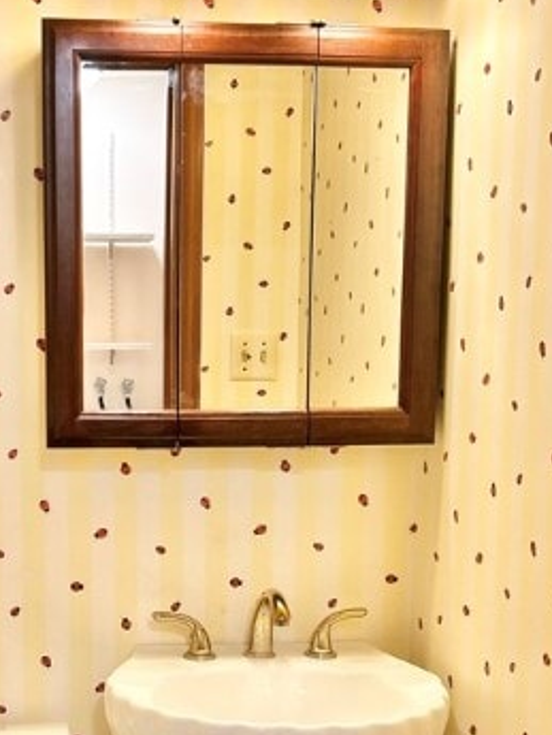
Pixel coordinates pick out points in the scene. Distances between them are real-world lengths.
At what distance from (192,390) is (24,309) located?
307 mm

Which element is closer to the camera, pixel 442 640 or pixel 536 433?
pixel 536 433

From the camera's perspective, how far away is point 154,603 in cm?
206

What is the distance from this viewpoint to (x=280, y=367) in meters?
2.04

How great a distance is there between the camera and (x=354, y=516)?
2.14 m

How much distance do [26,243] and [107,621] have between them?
25.5 inches

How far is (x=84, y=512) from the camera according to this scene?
2.02 metres

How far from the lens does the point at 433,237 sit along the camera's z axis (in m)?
2.04

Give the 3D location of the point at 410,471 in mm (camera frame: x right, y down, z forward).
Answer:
(233, 184, 2158)

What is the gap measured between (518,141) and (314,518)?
714mm

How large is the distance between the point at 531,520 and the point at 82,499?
0.74m

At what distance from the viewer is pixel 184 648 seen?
206cm

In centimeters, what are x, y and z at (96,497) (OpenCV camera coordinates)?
(-30, 22, 203)

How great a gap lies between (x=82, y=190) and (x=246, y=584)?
72 centimetres

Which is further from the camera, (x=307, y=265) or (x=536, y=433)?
(x=307, y=265)

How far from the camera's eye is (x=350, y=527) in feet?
7.03

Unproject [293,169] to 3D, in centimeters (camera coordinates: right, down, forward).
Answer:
(2, -32, 206)

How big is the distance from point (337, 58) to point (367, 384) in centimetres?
52

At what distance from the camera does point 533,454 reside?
1723mm

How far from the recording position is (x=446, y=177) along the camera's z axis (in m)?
2.05
